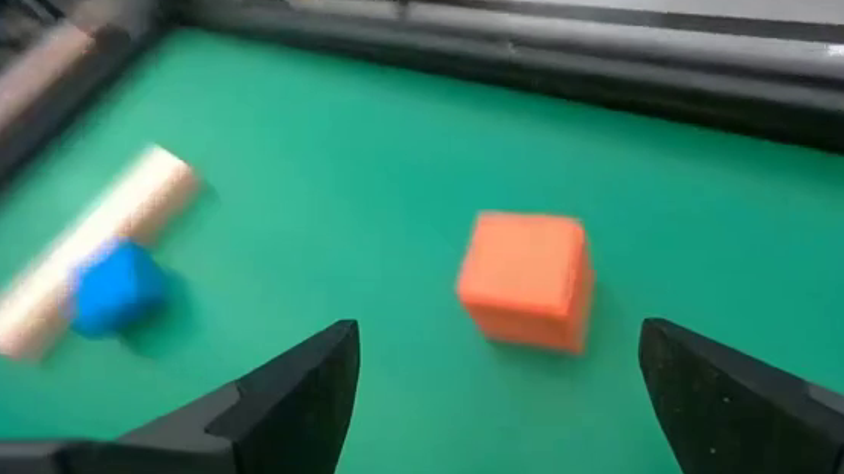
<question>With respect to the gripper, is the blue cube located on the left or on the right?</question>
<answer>Left.</answer>
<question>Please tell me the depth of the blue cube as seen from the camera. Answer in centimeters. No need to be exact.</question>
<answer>21 cm.</answer>
